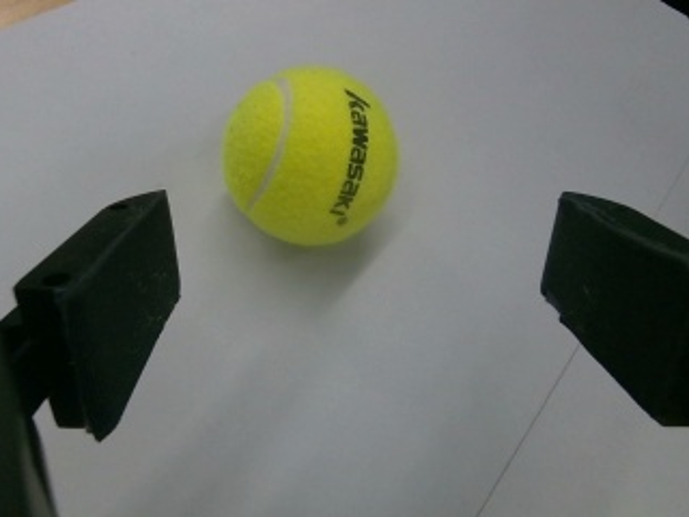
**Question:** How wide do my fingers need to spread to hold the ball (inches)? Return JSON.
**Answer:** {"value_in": 2.4}

